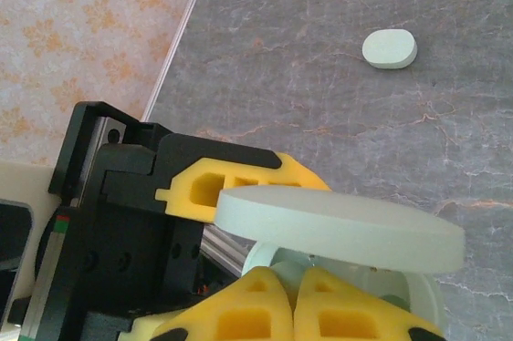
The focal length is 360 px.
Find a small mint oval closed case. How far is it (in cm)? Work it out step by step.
Position in the image: (390, 49)
Opposite edges: (361, 49), (417, 49)
Span in pixels = 417 - 361 = 56 px
Physical span ≈ 6.2 cm
Depth = focal length * physical span / span in pixels = 360 * 6.2 / 56 = 39.9 cm
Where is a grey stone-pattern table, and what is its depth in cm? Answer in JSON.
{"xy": [493, 120], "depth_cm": 35.3}
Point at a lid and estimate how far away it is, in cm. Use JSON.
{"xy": [338, 231], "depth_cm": 6.8}
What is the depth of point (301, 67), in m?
0.480
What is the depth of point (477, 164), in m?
0.353
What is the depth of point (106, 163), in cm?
11.3
